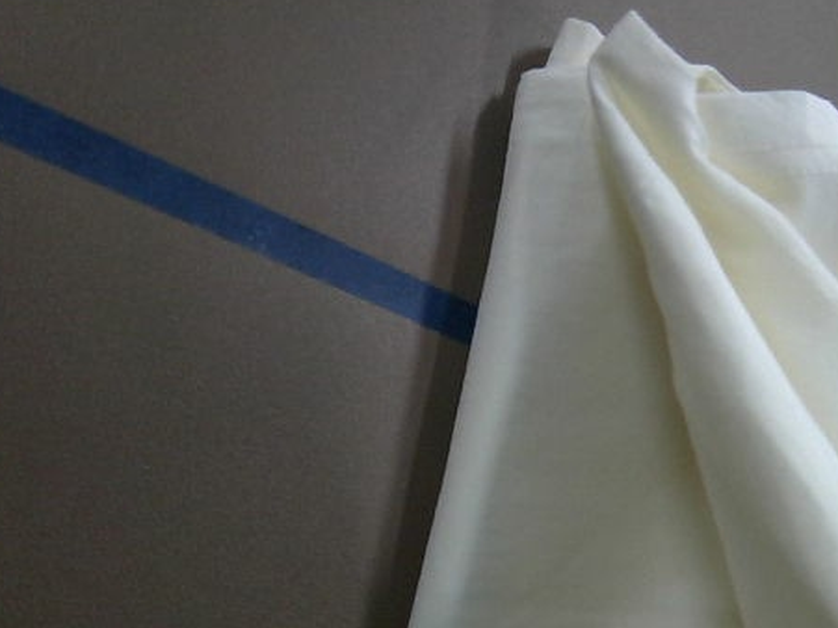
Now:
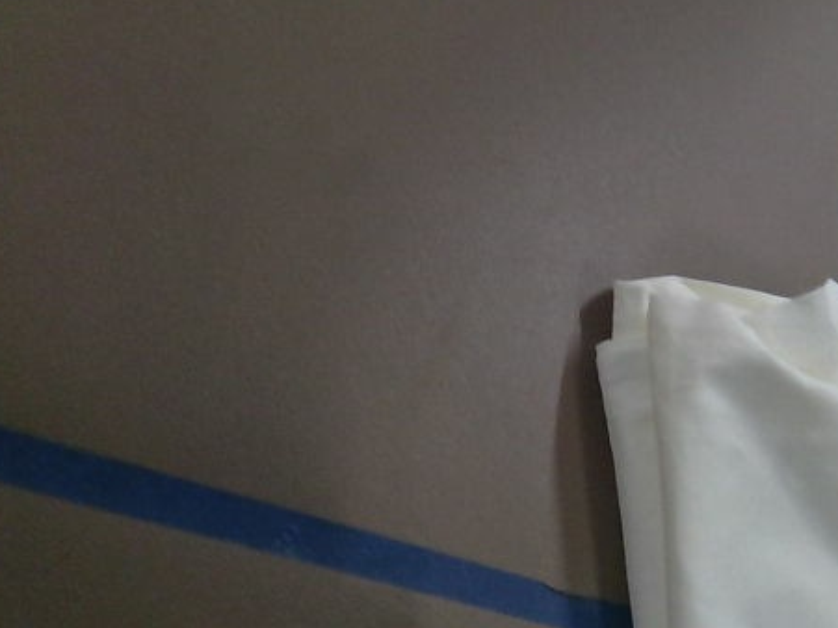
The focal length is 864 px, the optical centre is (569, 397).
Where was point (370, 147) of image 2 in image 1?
out of view
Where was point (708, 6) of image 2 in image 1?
out of view
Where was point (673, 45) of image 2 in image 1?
out of view
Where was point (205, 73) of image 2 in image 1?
out of view
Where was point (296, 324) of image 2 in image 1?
out of view
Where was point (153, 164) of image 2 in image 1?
out of view
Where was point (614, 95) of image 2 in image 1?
out of view
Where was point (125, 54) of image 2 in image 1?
out of view
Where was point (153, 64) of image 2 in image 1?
out of view
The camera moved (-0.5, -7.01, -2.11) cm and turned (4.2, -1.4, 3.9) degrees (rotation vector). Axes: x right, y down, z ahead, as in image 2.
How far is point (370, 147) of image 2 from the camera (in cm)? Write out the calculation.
Match in image 1: out of view, so can't triangulate
Depth ≈ 22.9 cm
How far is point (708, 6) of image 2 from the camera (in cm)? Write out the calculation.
Match in image 1: out of view, so can't triangulate
Depth ≈ 31.3 cm
